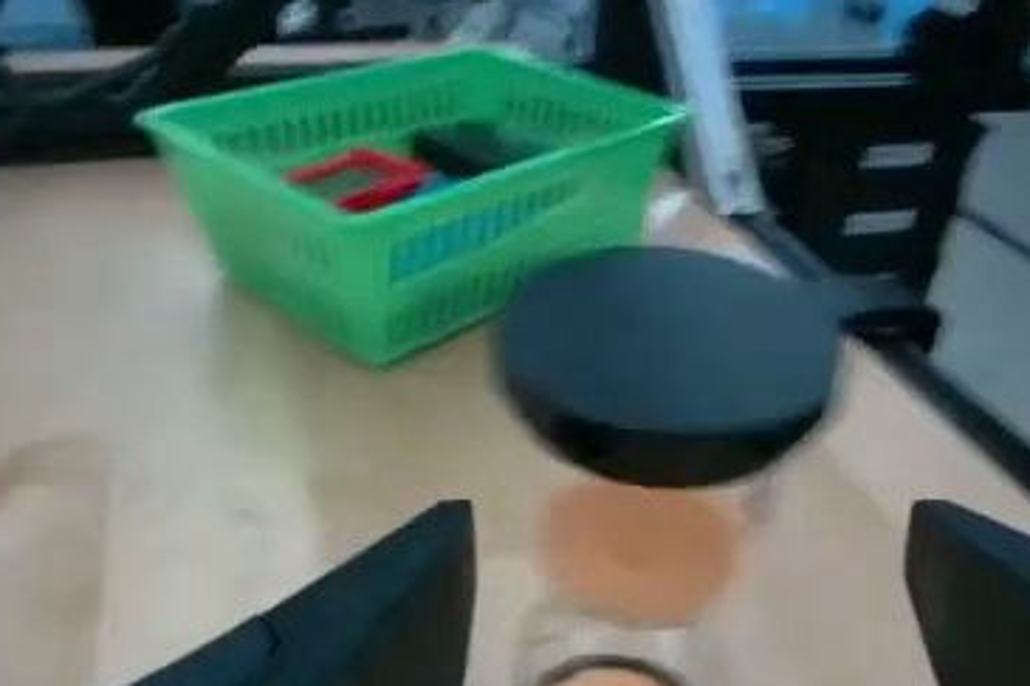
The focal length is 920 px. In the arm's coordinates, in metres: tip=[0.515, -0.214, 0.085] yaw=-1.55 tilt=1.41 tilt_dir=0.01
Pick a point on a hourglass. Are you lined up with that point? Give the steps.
Hourglass: pixel (653, 546)
Going straight down, the gripper lands at: (687, 530)
Offset right in the picture ≈ -0.003 m
Offset up in the picture ≈ 0.009 m
Picture right, in the arm's axes = (cos(yaw), sin(yaw)) = (cos(-1.55), sin(-1.55)) = (0.021, -1.000)
Picture up, in the arm's axes = (-sin(yaw), cos(yaw)) = (1.000, 0.021)
Move = offset right × picture right + offset up × picture up = -0.003 × (0.021, -1.000) + 0.009 × (1.000, 0.021) = (0.009, 0.003) m
New position = tip + move = (0.515, -0.214) + (0.009, 0.003) = (0.524, -0.211) m
Distance to move = √(0.009² + 0.003²) = 0.009 m
Lined up (within 0.02 m)? 0.009 < 0.02, so yes
